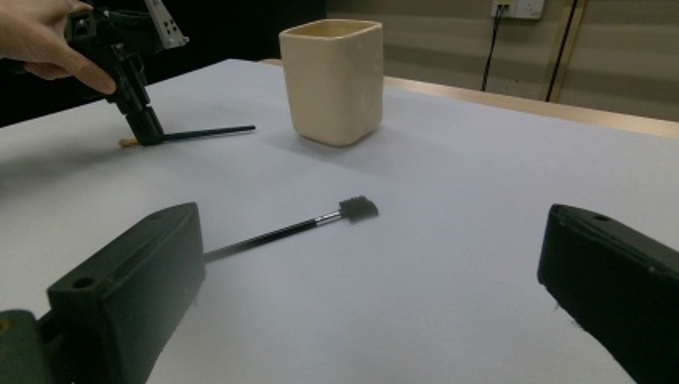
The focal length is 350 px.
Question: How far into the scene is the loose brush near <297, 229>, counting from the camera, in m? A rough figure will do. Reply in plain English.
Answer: The camera sees the loose brush near <297, 229> at a depth of 0.26 metres.

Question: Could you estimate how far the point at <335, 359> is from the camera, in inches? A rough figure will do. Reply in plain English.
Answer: The camera is separated from the point at <335, 359> by 7 inches.

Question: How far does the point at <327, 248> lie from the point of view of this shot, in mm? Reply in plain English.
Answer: The point at <327, 248> is at a depth of 247 millimetres.

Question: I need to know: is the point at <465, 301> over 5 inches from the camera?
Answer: yes

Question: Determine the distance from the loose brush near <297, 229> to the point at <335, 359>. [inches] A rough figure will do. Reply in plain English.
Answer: The actual distance between the loose brush near <297, 229> and the point at <335, 359> is close to 4 inches.

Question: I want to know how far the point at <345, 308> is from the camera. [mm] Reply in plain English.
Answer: Seen from the camera, the point at <345, 308> lies at a depth of 205 millimetres.

